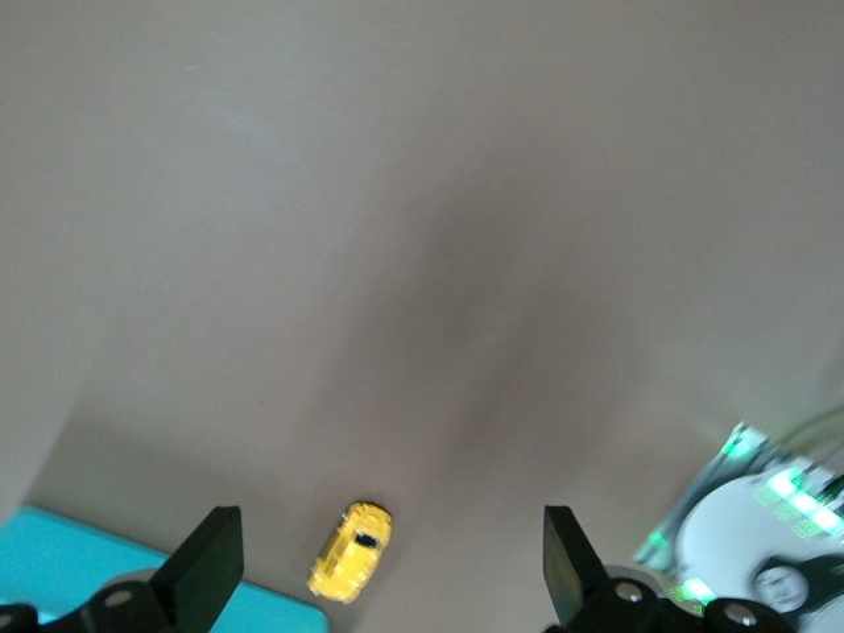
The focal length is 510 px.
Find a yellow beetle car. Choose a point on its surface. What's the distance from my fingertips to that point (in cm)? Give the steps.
Where the fingertips would meet: at (394, 515), depth ≈ 16.4 cm
Yellow beetle car: at (350, 550), depth ≈ 40.1 cm
Forward = object depth − fingertip depth = 40.1 − 16.4 = 23.7 cm
Right of the fingertips ≈ -5.0 cm
Down from the fingertips ≈ 11.8 cm
Straight-line distance = √(forward² + right² + down²) = √(23.7² + (-5.0)² + 11.8²) = 26.9 cm
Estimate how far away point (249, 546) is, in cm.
41.0
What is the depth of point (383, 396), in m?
0.387
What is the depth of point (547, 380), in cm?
40.6
